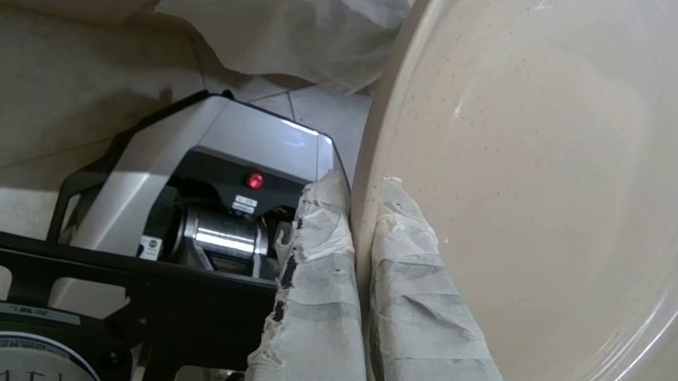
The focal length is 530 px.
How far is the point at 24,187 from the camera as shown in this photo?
0.949 m

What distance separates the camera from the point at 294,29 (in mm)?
698

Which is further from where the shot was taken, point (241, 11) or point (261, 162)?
point (261, 162)

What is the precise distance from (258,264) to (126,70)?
0.456 m

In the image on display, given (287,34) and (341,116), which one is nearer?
(287,34)

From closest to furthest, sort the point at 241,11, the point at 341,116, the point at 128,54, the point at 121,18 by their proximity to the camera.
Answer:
the point at 241,11 → the point at 121,18 → the point at 128,54 → the point at 341,116

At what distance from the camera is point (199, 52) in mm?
1089

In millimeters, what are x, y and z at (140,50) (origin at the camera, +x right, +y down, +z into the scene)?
(-384, -270, 1032)

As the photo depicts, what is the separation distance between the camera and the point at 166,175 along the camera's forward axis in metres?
0.844

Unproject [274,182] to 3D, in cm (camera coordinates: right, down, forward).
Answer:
(-11.3, -1.3, 93.7)

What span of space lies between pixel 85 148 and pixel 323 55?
53.2 cm

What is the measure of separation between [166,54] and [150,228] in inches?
14.96

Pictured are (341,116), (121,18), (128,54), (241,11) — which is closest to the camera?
(241,11)

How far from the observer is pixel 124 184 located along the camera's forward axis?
0.815 meters

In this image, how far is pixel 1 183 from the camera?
0.931 m

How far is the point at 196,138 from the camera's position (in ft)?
2.818

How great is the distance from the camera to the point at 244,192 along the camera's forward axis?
3.024 feet

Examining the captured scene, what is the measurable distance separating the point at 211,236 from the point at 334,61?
37.0cm

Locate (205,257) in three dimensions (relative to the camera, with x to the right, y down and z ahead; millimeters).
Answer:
(-230, 117, 908)

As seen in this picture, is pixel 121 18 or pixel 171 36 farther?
pixel 171 36

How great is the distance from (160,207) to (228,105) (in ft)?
0.670

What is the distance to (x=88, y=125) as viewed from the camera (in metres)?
0.995

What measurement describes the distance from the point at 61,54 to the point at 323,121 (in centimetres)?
55.9
